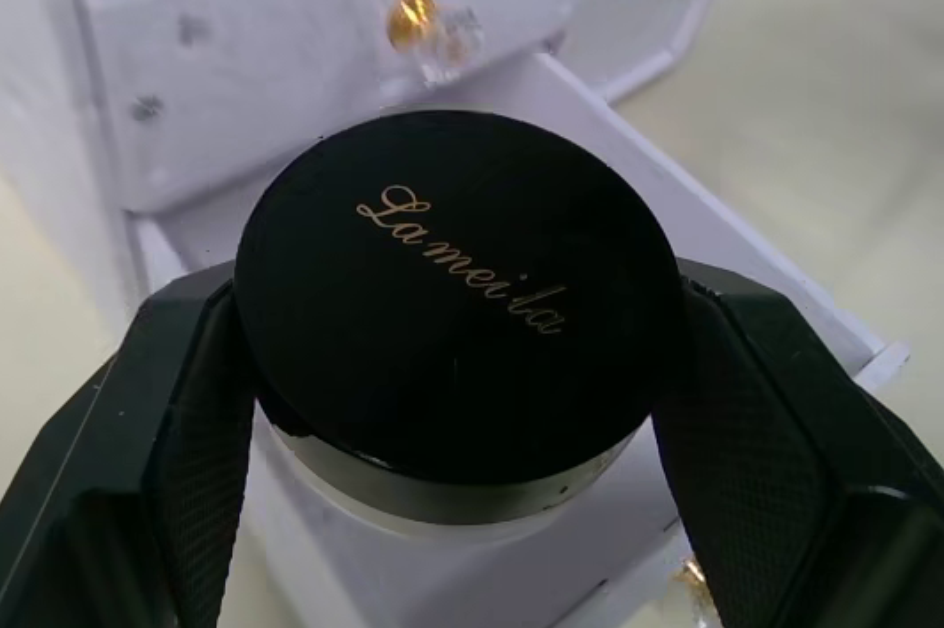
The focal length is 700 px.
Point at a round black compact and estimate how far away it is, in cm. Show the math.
Location: (456, 286)
Opposite edges: (256, 367), (673, 260)
Size in pixels = sqrt((673 - 256)^2 + (367 - 260)^2) = 431 px
True size ≈ 4.8 cm
Distance from the camera = focal length * true size / size in pixels = 700 * 4.8 / 431 = 7.8 cm
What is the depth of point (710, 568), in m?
0.072
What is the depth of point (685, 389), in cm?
7.8
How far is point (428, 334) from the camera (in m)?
0.075
